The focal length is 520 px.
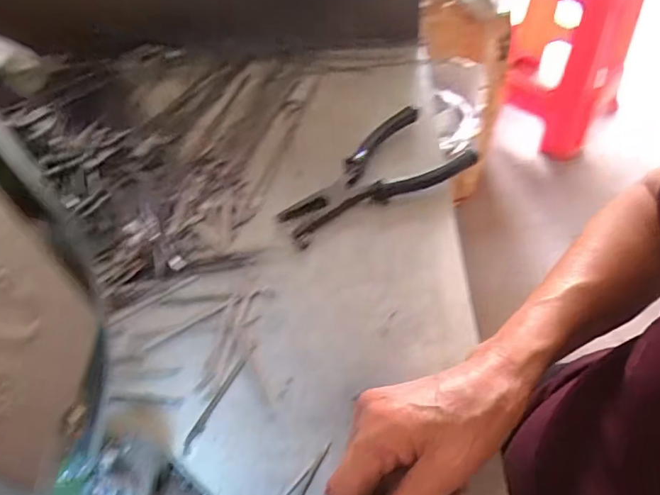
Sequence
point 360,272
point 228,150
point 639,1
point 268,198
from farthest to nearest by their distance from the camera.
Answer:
point 639,1
point 228,150
point 268,198
point 360,272

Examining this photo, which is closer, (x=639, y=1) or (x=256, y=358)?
(x=256, y=358)

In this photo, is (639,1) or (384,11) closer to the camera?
(384,11)

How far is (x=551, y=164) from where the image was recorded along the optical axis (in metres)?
1.653

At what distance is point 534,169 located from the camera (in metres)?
1.615

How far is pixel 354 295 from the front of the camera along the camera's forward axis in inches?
15.56

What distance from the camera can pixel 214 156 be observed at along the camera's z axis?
504 mm

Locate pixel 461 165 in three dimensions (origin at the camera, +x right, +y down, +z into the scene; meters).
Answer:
(0.114, -0.069, 0.451)

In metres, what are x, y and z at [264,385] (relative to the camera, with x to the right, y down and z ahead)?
(-0.044, 0.096, 0.357)

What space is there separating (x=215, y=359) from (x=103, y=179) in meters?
0.190

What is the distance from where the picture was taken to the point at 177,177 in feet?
1.597

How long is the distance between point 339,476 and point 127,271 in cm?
25.2

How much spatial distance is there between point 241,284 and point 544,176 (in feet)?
4.642

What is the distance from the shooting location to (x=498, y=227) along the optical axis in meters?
1.407

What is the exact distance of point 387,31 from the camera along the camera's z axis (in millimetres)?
754

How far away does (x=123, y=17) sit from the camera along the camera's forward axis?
714 millimetres

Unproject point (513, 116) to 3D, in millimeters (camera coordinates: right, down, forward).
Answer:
(606, -424, 1724)

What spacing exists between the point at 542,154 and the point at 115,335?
157.9 cm

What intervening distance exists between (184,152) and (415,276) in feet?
0.800

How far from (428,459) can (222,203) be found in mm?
295

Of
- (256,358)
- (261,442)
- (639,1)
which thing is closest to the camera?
(261,442)

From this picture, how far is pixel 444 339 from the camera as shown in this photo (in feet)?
1.207

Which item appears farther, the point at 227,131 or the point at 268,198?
the point at 227,131
